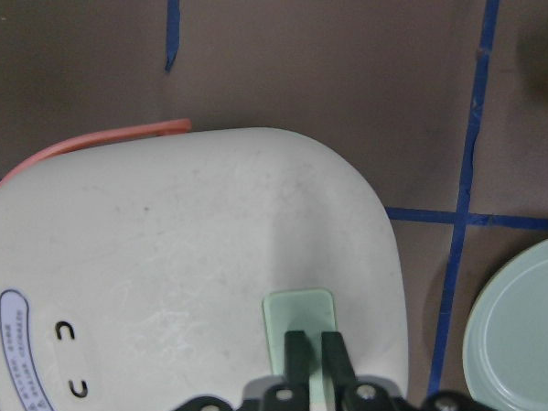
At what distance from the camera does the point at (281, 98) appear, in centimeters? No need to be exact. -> 33 cm
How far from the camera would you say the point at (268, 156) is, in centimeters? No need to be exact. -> 16 cm
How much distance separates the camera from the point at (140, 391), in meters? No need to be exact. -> 0.17 m
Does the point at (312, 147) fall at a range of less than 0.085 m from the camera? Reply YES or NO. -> NO
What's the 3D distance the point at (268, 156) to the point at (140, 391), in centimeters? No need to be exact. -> 11 cm
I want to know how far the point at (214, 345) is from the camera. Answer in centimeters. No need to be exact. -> 17 cm
